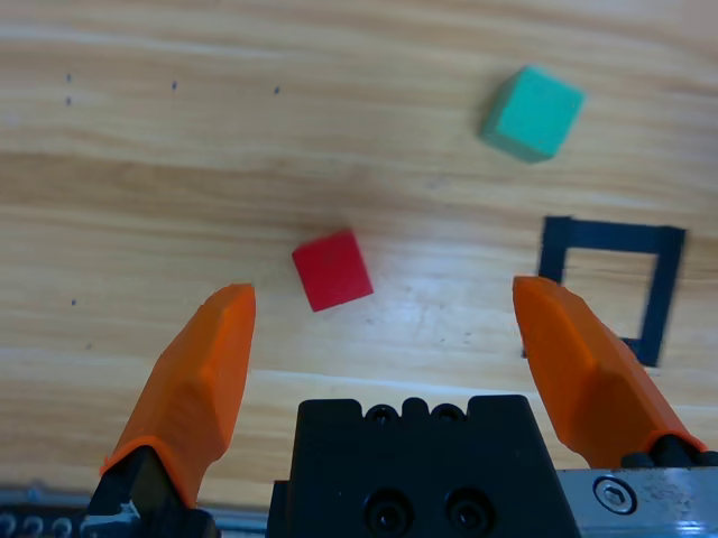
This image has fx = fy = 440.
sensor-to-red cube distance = 11 inches
